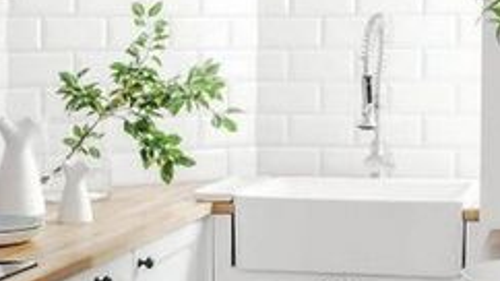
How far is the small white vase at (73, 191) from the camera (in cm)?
349.0
